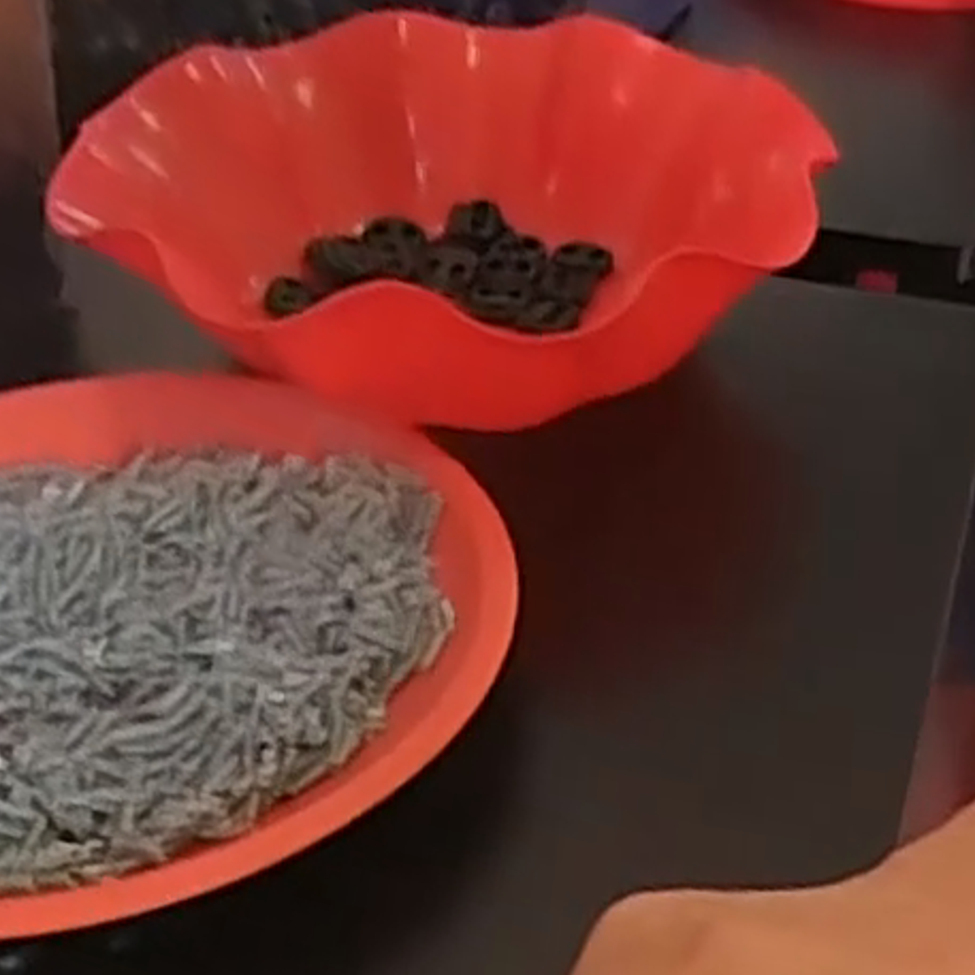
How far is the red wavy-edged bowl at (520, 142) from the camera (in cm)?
46.7
